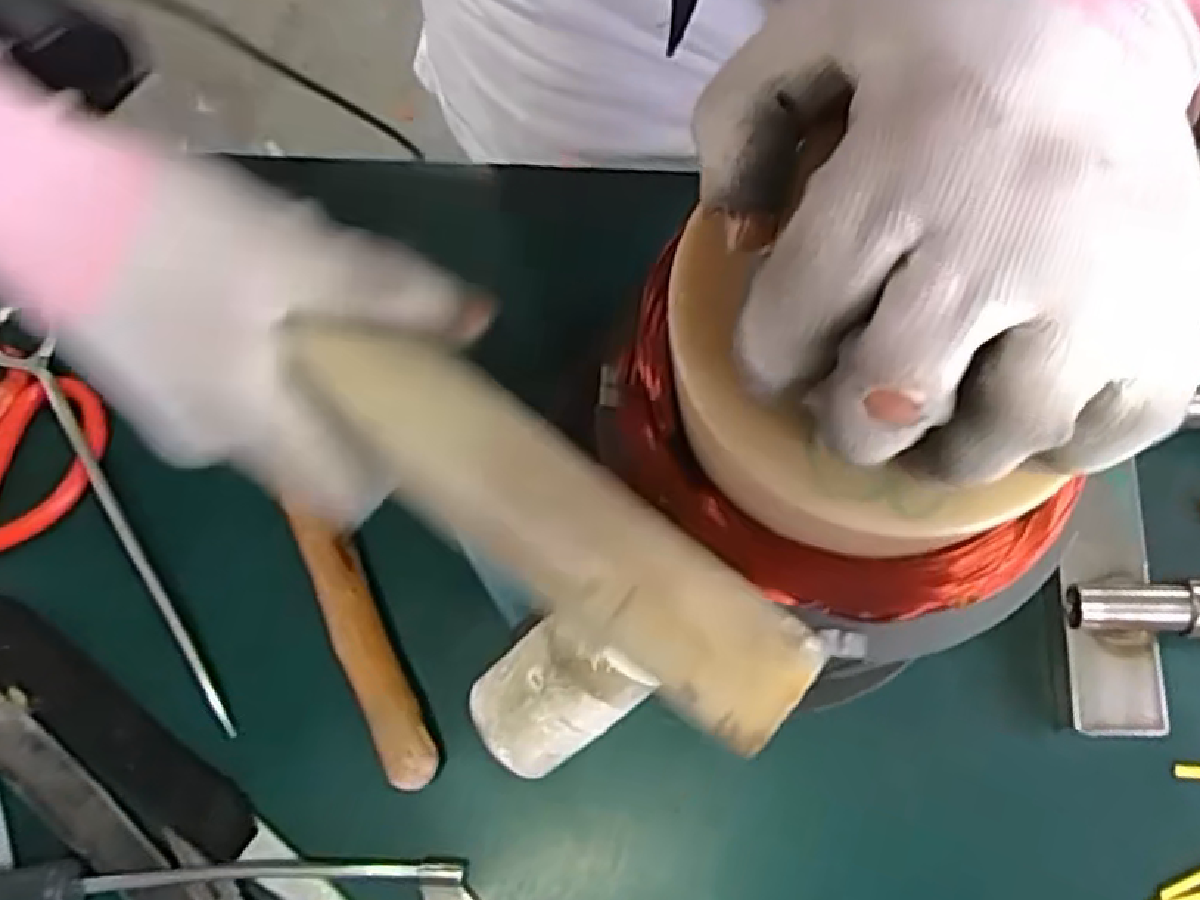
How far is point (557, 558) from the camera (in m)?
0.242
